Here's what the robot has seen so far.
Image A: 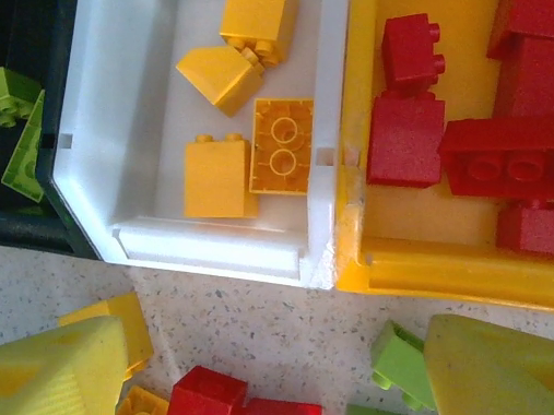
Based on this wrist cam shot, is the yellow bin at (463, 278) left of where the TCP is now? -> no
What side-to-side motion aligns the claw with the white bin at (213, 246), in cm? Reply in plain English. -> The lateral shift required before the jaws line up with the white bin at (213, 246) is 2.8 cm to the left.
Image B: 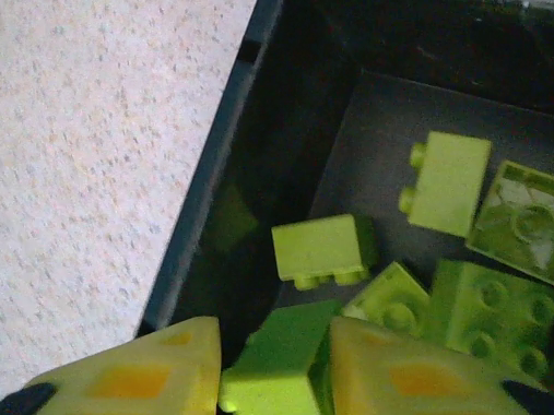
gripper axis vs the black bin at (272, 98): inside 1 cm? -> no
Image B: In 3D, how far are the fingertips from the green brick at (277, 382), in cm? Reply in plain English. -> The gap from the gripper tips to the green brick at (277, 382) is around 1.5 cm.
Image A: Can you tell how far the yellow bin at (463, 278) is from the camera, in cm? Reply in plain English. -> The yellow bin at (463, 278) appears at a camera distance of 18.1 cm.
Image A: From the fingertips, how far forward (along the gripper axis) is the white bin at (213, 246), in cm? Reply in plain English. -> The forward distance from the fingertips along the gripper's axis to the white bin at (213, 246) is 9.9 cm.
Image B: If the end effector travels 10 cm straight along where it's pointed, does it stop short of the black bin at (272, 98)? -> no
